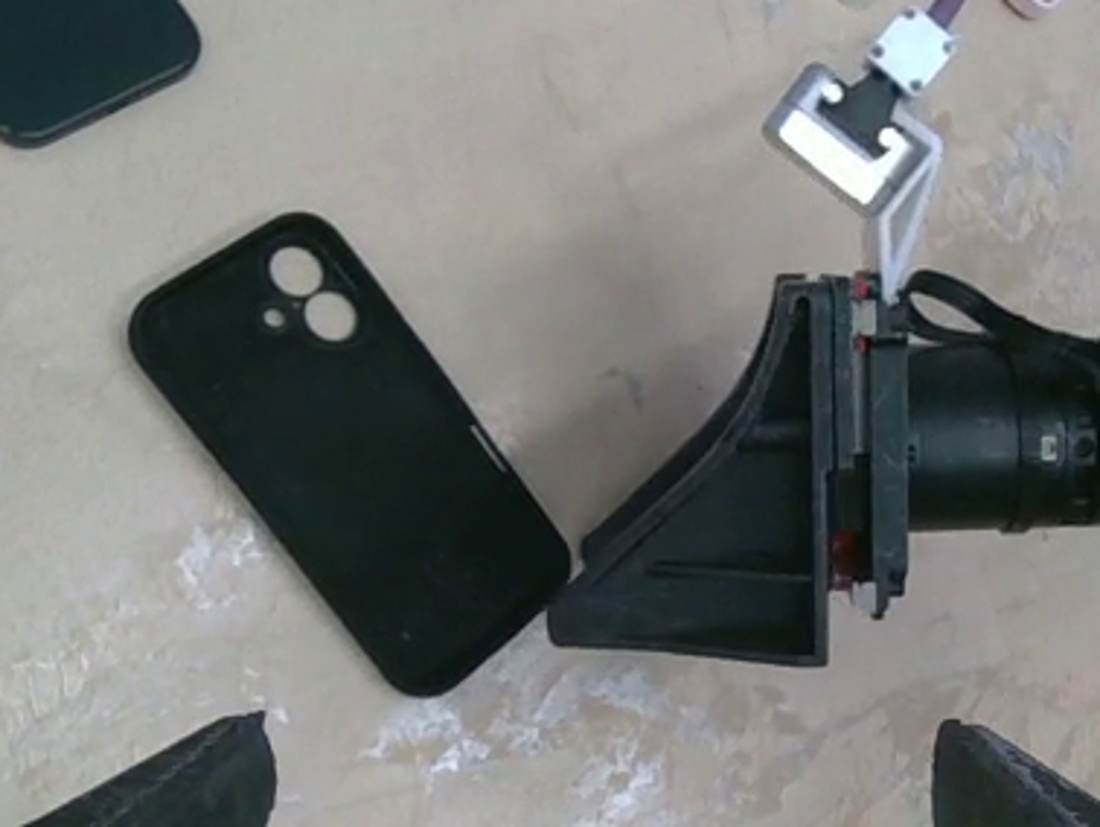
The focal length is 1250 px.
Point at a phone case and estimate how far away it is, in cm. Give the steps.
Pixel: (336, 426)
Edges: (211, 260), (499, 645)
Apparent size = √((499 - 211)² + (645 - 260)²) = 481 px
True size ≈ 15.1 cm
Distance from the camera = focal length · true size / apparent size = 1250 · 15.1 / 481 = 39.2 cm
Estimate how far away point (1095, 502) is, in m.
0.35
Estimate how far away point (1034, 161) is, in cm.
58.2
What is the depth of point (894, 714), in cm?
50.0
